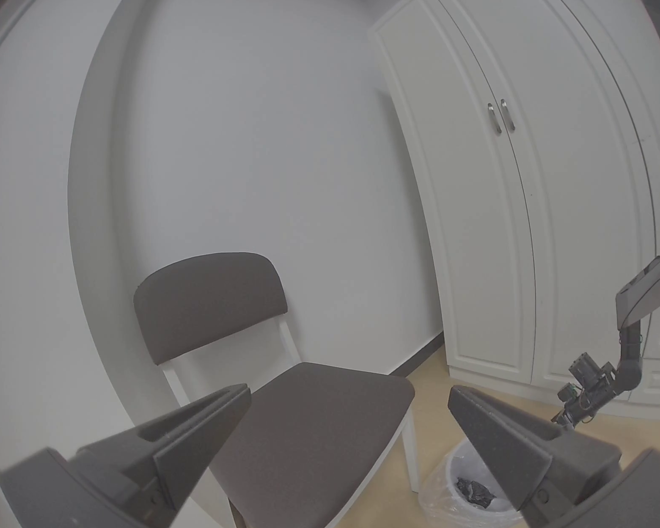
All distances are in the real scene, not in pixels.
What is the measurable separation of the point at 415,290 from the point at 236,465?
1074mm

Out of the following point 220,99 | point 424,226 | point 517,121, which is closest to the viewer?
point 517,121

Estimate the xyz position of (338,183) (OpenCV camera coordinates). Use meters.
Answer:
(0.031, -0.340, 0.897)

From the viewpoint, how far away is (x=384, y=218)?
3.363 ft

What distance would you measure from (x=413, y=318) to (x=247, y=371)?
2.791 feet

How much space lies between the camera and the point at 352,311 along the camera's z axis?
0.892 m

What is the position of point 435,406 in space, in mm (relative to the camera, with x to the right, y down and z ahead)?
(450, 615, 763)

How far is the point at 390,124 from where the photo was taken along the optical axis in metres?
1.110

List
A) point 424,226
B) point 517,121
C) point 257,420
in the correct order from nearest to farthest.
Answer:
point 257,420 < point 517,121 < point 424,226

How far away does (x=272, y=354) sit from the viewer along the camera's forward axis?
700mm

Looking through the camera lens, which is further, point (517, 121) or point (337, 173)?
point (337, 173)

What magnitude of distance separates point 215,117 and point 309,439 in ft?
3.140

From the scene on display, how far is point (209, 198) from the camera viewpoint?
2.096 feet

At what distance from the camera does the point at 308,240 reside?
811mm

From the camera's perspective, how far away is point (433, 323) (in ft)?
3.926

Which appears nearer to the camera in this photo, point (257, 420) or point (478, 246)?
point (257, 420)

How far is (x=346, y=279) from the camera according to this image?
88.5 cm

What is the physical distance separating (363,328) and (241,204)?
0.687 m

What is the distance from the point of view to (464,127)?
613 millimetres

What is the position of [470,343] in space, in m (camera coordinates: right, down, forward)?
(0.598, 0.335, 0.781)

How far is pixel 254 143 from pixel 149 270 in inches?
21.34

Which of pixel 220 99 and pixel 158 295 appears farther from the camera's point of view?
pixel 220 99

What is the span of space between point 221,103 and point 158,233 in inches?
20.07
